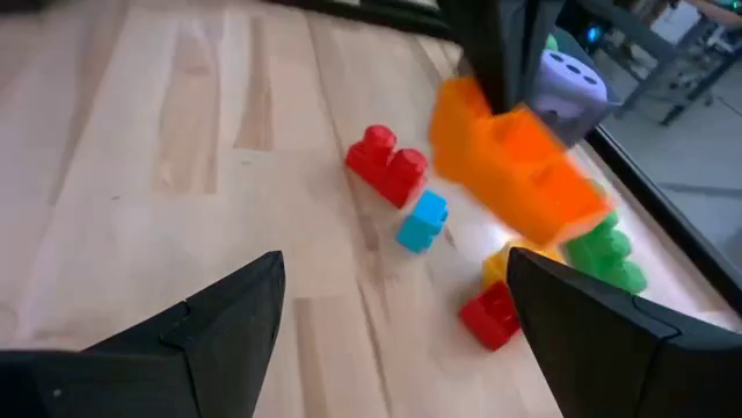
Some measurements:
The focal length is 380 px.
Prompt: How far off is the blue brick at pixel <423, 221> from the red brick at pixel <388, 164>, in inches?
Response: Roughly 3 inches.

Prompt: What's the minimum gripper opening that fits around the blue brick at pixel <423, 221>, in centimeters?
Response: The blue brick at pixel <423, 221>: about 3 centimeters.

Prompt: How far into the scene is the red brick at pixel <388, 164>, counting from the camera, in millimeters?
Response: Looks like 306 millimeters.

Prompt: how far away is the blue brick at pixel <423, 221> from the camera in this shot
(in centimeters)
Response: 26 centimeters, roughly.

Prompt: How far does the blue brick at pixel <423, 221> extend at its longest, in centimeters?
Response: It's 5 centimeters long.

